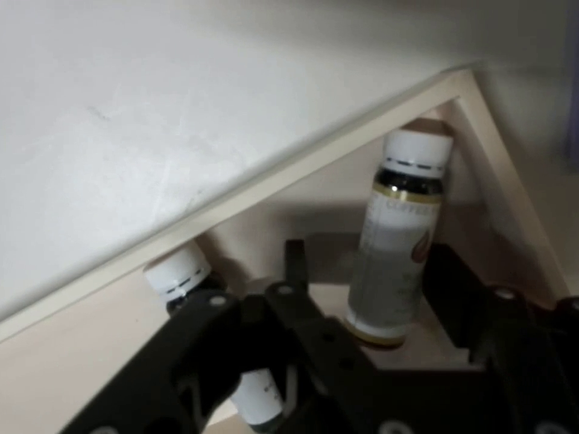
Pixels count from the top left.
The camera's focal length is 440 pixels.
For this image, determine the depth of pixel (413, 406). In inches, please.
It's roughly 3.1 inches from the lens.
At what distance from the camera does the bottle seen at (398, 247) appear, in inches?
5.9 inches, roughly.
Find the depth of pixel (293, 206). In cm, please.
Approximately 17.0 centimeters.
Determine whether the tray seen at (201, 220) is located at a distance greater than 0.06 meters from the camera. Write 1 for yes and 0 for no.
1
